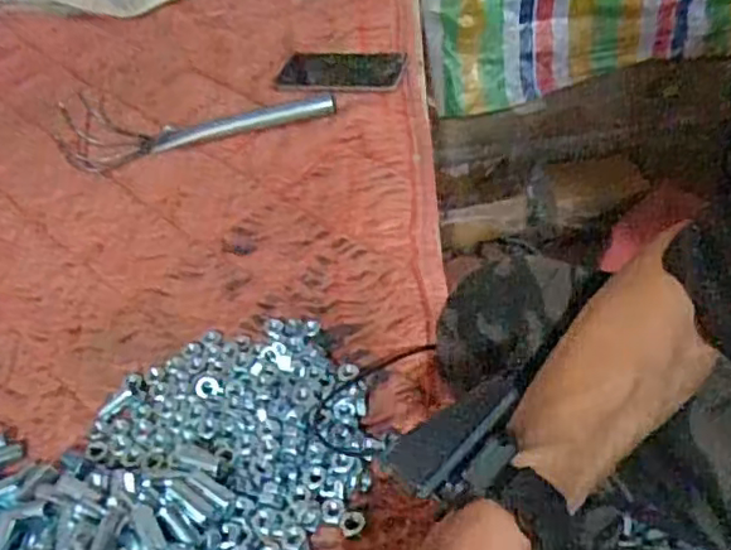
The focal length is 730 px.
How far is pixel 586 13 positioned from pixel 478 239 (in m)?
0.41

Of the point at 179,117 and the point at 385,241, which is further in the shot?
the point at 179,117

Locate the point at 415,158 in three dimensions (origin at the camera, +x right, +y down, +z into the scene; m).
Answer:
(0.052, -0.121, 0.763)

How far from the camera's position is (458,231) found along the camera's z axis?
1.31m

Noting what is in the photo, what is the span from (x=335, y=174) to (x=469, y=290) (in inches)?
11.09

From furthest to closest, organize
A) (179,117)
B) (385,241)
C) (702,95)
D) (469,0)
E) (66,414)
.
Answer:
(702,95)
(469,0)
(179,117)
(385,241)
(66,414)

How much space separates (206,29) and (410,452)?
686 millimetres

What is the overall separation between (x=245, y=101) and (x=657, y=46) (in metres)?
0.74

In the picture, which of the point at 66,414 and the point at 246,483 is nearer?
the point at 246,483

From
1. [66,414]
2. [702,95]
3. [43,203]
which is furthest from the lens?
[702,95]

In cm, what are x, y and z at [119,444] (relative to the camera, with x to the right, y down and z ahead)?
(-17.9, 12.3, 53.2)

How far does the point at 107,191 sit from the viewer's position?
747 mm

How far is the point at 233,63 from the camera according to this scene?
35.73 inches

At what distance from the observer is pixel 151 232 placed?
0.71m

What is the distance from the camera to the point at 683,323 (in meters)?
0.39

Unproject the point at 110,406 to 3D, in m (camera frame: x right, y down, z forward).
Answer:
(-0.193, 0.100, 0.554)

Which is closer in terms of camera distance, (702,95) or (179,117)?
(179,117)

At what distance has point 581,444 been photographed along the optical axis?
0.36 meters

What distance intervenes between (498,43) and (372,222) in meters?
0.61

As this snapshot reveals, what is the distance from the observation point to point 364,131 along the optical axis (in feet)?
2.58

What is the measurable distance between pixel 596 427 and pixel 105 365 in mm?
398

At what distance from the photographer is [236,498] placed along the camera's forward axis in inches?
18.54

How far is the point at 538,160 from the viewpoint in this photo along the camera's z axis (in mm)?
1360
